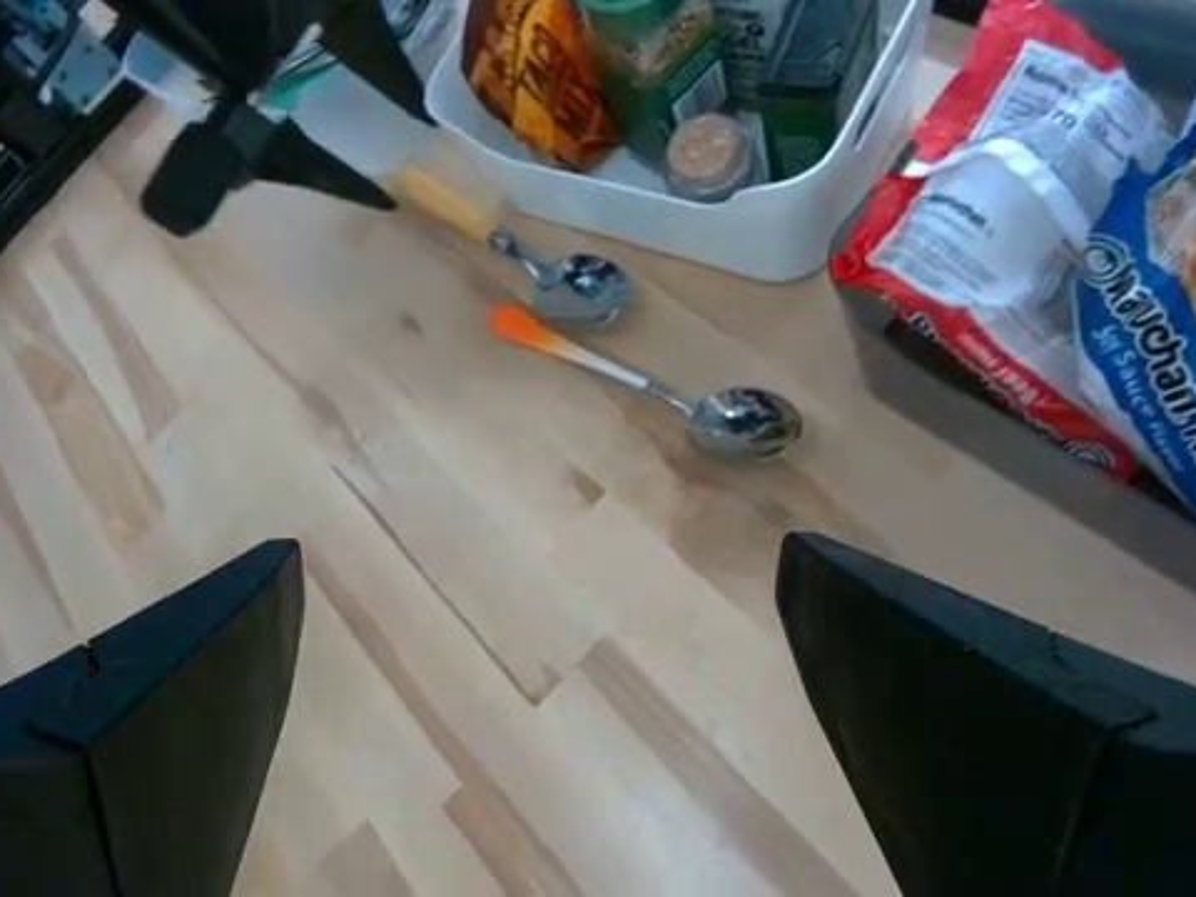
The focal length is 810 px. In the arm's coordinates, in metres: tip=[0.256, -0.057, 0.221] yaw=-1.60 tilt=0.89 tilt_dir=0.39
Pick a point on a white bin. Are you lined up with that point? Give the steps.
White bin: at (761, 235)
Spot straight below the gripper: (794, 727)
Gap right in the image ≈ 0.021 m (measured in the arm's xy plane; from this camera angle, the point appears left of the landing spot)
Gap up in the image ≈ 0.185 m
Image right, in the arm's axes = (cos(yaw), sin(yaw)) = (cos(-1.60), sin(-1.60)) = (-0.029, -1.000)
Image up, in the arm's axes = (-sin(yaw), cos(yaw)) = (1.000, -0.029)
Move = gap right * image right + gap up * image up = 0.021 * (-0.029, -1.000) + 0.185 * (1.000, -0.029) = (0.184, -0.026) m
New position = tip + move = (0.256, -0.057) + (0.184, -0.026) = (0.440, -0.083) m
Length of the move = sqrt(0.184^2 + (-0.026)^2) = 0.186 m
Lined up (within 0.02 m)? 0.186 >= 0.02, so no
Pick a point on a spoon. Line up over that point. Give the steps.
Spoon: at (743, 419)
Spot straight below the gripper: (794, 727)
Gap right in the image ≈ 0.001 m
Gap up in the image ≈ 0.115 m
Image right, in the arm's axes = (cos(yaw), sin(yaw)) = (cos(-1.60), sin(-1.60)) = (-0.029, -1.000)
Image up, in the arm's axes = (-sin(yaw), cos(yaw)) = (1.000, -0.029)
Move = gap right * image right + gap up * image up = 0.001 * (-0.029, -1.000) + 0.115 * (1.000, -0.029) = (0.115, -0.004) m
New position = tip + move = (0.256, -0.057) + (0.115, -0.004) = (0.371, -0.061) m
Length of the move = sqrt(0.115^2 + (-0.004)^2) = 0.115 m
Already lined up (within 0.02 m)? 0.115 >= 0.02, so no
